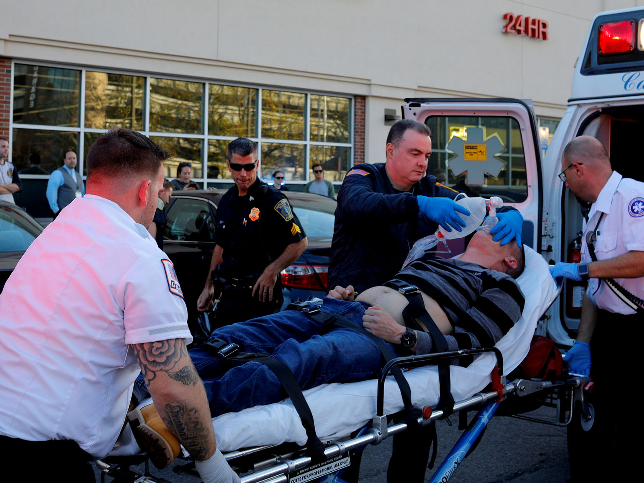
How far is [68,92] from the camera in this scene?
39.7 feet

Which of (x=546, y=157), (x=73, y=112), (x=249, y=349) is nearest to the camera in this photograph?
(x=249, y=349)

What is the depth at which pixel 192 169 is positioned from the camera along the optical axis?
13498 millimetres

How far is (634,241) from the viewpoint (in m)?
3.51

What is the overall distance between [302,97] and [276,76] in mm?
886

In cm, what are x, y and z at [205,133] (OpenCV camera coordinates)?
(-234, -216, 1363)

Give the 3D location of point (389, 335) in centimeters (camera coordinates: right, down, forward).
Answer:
(30, 42, 303)

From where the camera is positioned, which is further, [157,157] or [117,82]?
[117,82]

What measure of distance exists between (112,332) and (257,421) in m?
0.67

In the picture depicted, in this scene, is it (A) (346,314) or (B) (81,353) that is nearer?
(B) (81,353)

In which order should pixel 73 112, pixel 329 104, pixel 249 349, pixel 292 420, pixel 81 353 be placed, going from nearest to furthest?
1. pixel 81 353
2. pixel 292 420
3. pixel 249 349
4. pixel 73 112
5. pixel 329 104

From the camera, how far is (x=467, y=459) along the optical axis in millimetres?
4343

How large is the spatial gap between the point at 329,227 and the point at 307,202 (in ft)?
1.90

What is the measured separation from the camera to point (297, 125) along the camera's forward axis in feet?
48.6

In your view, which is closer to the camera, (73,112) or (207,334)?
(207,334)

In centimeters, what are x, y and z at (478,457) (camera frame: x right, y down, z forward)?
(100, 138, 435)

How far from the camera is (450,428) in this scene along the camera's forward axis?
4.98m

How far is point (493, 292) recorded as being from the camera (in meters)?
3.37

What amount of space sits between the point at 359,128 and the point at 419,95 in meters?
1.61

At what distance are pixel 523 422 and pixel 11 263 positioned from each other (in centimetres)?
391

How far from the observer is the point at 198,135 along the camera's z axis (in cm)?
1358

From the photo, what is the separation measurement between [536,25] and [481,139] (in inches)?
593

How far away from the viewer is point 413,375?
2.92 metres
